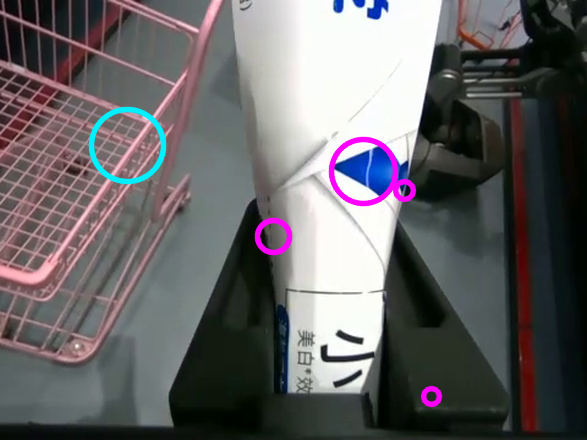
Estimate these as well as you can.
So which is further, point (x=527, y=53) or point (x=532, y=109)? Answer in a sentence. Point (x=532, y=109) lies farther out.
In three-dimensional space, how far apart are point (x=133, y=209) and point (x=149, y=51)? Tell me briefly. Approximately 70 centimeters.
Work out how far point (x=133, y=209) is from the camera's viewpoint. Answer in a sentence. Its depth is about 129 centimeters.
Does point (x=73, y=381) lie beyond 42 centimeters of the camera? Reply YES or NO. YES
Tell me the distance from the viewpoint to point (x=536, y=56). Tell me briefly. 133 centimeters, roughly.
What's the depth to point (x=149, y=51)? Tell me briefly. 157 centimeters, roughly.
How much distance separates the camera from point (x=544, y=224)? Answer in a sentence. Its depth is about 173 centimeters.
